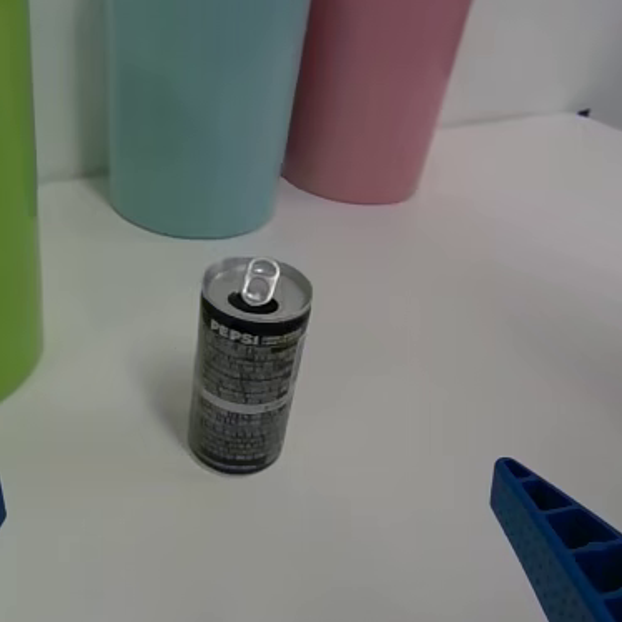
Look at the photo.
The can: how long? 112 millimeters
What's the can's width? 50 millimeters
Tell me which of the light blue bin and the can sits nearer to the lens. the can
